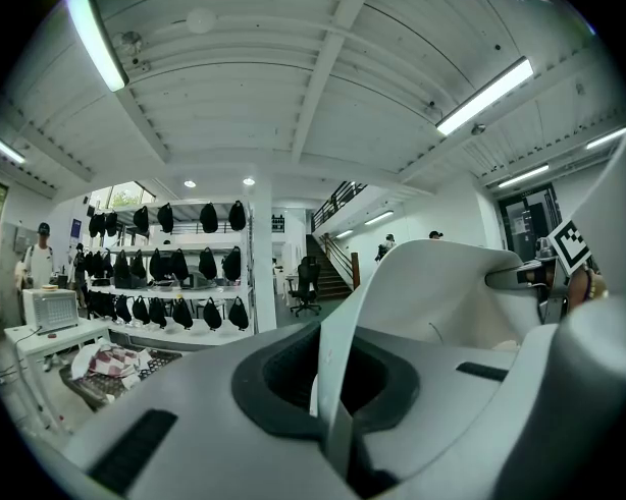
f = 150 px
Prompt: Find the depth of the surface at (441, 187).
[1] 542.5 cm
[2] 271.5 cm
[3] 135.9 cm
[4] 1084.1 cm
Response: 2

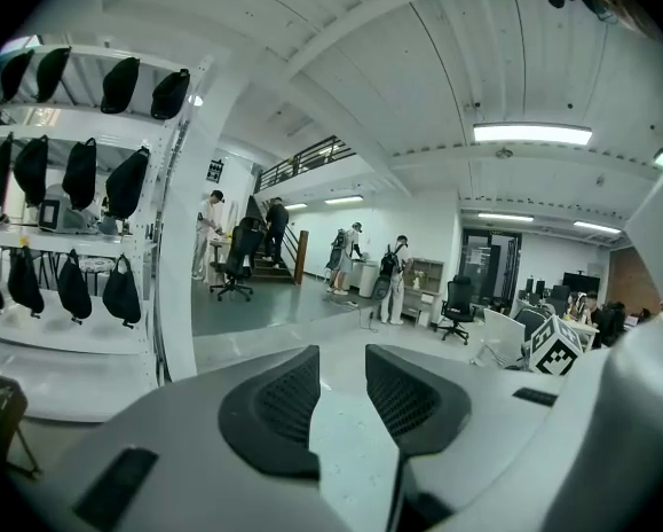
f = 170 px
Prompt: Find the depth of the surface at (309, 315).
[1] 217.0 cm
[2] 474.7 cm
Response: 1

